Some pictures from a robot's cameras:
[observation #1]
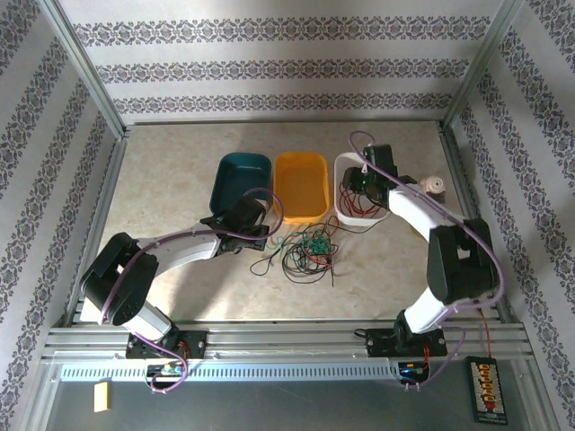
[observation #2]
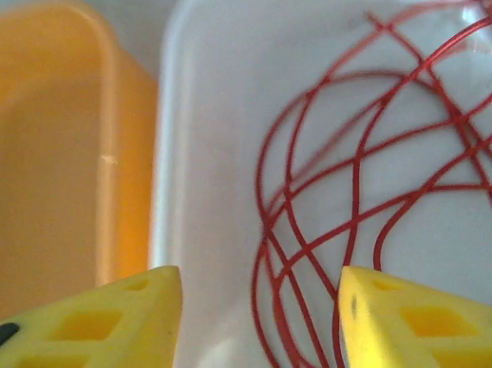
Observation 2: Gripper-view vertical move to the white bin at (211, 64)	up
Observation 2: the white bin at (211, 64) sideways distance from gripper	2.2cm to the left
